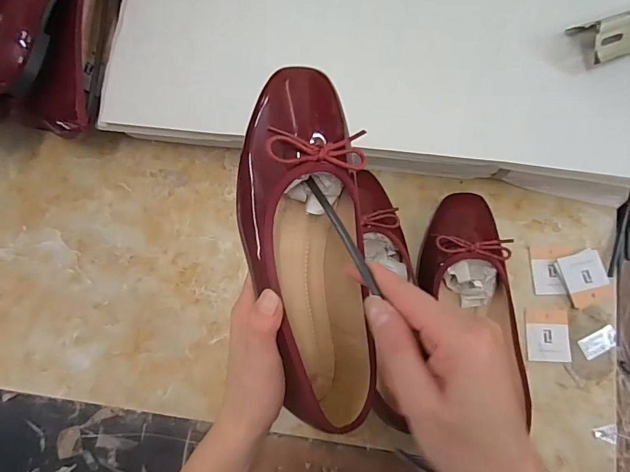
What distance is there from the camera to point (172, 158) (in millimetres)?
467

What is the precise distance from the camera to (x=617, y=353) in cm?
41.1

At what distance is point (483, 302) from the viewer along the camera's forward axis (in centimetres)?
40.8

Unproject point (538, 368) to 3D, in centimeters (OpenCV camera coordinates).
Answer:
(22.2, 13.2, 40.7)

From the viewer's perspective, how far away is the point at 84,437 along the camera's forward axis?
1.380 feet

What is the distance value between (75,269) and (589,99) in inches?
21.53

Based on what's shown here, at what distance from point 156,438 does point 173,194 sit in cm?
25.7

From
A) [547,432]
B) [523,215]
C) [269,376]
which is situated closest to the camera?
[269,376]

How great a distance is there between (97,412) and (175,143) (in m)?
0.298

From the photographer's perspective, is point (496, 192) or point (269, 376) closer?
point (269, 376)

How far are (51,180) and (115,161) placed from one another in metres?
0.076

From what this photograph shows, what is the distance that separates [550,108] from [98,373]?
1.711 ft

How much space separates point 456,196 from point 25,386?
481mm

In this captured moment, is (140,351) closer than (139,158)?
Yes

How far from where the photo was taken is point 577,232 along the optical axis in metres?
0.436

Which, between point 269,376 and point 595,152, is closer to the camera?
point 269,376

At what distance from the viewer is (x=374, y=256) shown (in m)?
0.411

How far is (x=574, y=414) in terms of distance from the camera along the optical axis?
0.397m

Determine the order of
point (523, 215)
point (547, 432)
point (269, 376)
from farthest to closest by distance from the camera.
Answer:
1. point (523, 215)
2. point (547, 432)
3. point (269, 376)

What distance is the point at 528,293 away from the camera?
422 millimetres

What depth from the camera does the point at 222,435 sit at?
28.8cm

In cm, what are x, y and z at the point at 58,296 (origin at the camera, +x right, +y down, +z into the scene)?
(-27.1, 6.5, 43.8)

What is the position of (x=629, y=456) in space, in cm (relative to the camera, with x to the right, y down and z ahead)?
(30.1, 21.1, 39.1)
